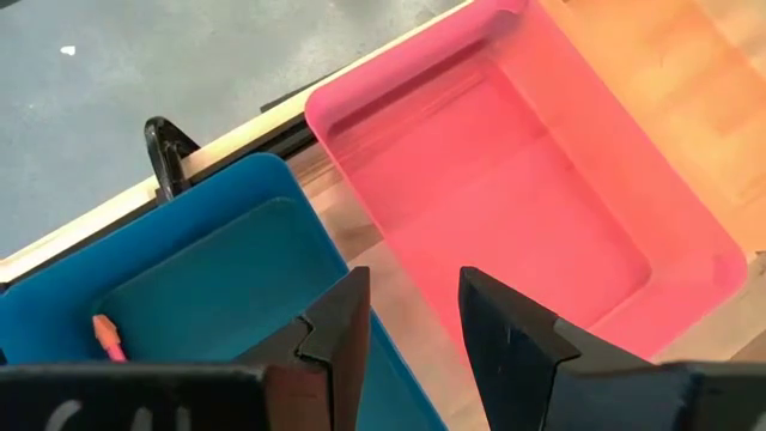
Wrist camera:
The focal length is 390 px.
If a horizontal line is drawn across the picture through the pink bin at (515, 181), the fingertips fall below it.
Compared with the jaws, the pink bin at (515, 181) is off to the right.
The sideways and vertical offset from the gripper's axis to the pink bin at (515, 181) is 4in right and 1in down.
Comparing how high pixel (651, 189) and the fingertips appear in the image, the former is higher.
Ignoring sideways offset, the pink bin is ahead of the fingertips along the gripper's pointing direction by 8in.
